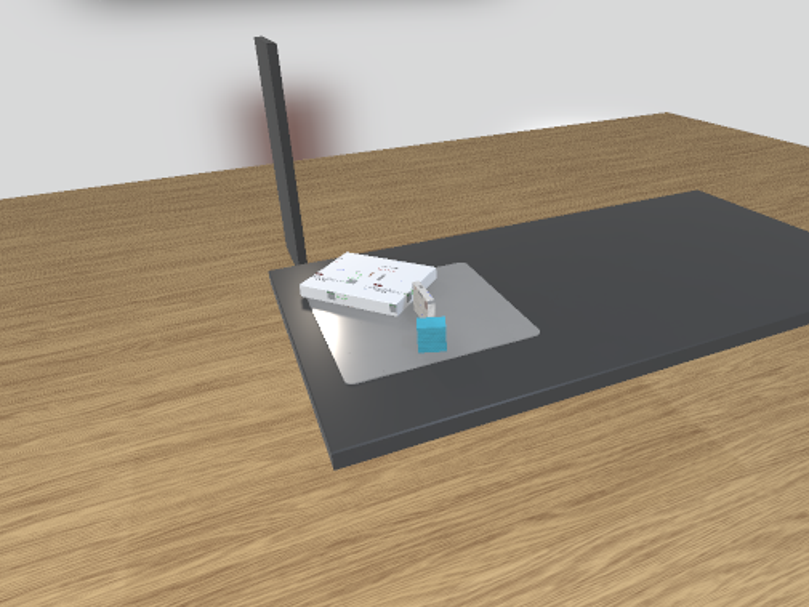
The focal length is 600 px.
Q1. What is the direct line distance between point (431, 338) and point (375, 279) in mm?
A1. 214

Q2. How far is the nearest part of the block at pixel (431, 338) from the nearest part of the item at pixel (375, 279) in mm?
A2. 82

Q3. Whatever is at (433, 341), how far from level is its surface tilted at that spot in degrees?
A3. 90

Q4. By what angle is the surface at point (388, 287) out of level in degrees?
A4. 0

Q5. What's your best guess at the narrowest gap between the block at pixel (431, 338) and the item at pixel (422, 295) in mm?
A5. 32

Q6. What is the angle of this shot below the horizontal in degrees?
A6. 29

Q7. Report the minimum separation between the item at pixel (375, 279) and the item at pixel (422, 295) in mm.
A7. 14

